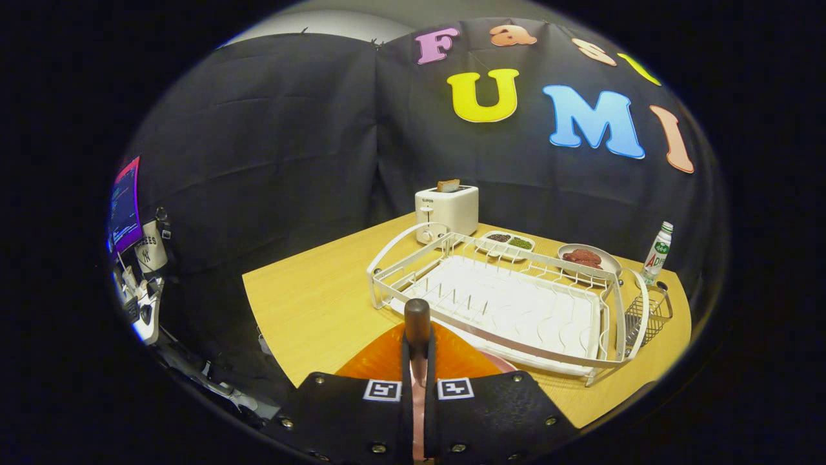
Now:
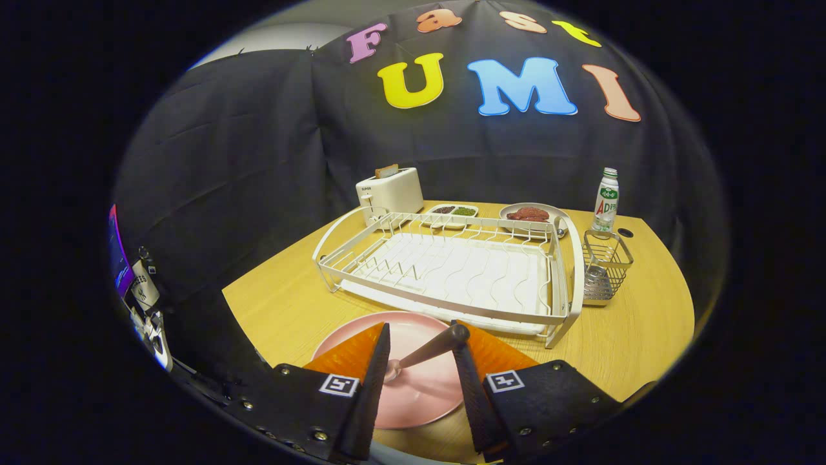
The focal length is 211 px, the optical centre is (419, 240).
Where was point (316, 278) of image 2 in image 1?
[359, 289]
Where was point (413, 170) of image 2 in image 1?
[475, 190]
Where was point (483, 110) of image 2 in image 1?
[554, 138]
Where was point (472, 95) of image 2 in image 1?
[544, 120]
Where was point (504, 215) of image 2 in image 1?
[561, 254]
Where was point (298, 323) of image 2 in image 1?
[331, 340]
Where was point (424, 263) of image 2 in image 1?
[478, 293]
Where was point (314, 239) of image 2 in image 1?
[356, 242]
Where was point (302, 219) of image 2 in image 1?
[343, 216]
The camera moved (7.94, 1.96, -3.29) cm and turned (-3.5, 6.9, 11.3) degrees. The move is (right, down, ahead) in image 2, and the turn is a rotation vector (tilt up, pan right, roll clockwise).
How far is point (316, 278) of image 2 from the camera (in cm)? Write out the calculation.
In image 1: (359, 289)
Lens distortion: too large to triangulate
Depth ≈ 43.1 cm
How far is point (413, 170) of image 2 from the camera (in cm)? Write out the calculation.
In image 1: (475, 190)
Lens distortion: too large to triangulate
Depth ≈ 66.8 cm
